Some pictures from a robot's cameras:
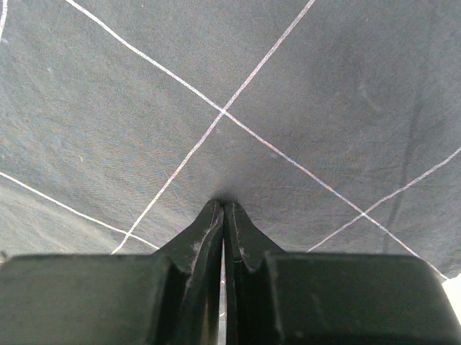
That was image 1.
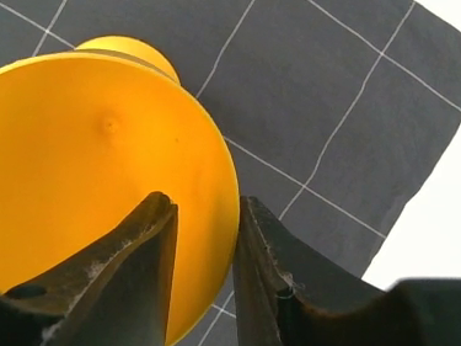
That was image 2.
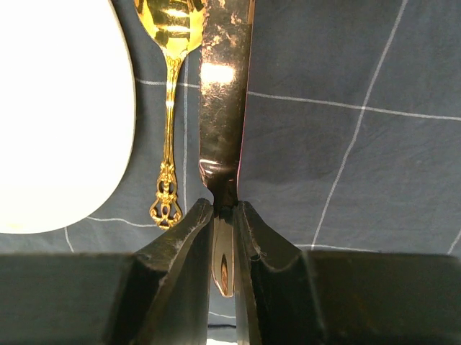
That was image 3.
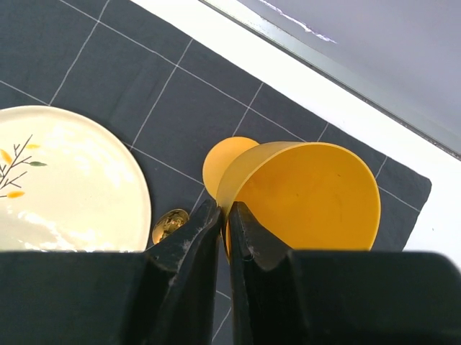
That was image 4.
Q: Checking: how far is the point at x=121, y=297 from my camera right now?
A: about 1.1 inches
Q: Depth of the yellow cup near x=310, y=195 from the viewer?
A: about 7.2 inches
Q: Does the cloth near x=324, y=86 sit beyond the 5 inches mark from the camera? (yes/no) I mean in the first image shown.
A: no
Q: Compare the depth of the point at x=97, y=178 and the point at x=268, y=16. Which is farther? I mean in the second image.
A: the point at x=268, y=16
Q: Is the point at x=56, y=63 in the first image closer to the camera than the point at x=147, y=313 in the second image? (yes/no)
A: no
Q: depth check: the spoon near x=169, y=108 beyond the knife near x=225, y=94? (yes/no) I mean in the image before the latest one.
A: yes
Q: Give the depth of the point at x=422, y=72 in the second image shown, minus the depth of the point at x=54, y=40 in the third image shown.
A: 7.2 inches
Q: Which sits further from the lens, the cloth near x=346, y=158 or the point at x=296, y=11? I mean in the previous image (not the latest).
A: the cloth near x=346, y=158
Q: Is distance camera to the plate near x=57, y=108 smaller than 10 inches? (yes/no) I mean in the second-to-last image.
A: yes
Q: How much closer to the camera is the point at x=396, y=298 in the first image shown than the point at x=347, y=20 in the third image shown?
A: 3.5 inches
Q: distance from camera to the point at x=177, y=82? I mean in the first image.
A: about 4.3 inches
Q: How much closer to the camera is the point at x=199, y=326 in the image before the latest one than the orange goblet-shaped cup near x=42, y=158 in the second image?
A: 3.0 inches
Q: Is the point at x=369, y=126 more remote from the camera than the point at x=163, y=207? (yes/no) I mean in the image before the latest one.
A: no
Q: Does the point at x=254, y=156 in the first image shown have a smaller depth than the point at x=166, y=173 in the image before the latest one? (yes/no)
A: yes
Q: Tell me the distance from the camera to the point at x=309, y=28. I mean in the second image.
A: about 11.2 inches
